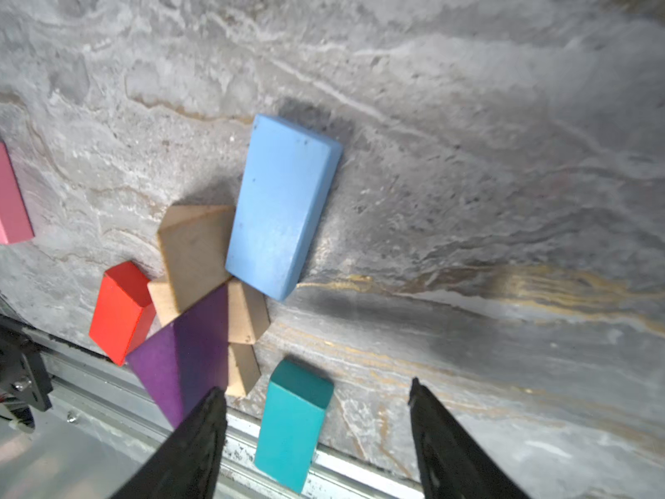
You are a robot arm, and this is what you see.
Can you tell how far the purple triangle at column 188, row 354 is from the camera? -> 10.7 centimetres
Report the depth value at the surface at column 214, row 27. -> 10.2 centimetres
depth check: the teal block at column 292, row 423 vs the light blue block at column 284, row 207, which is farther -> the teal block
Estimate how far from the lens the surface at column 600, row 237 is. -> 8.6 centimetres
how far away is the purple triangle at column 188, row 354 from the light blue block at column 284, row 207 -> 6.6 centimetres
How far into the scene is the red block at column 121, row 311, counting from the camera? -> 15.1 centimetres
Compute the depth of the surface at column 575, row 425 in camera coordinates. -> 10.5 centimetres
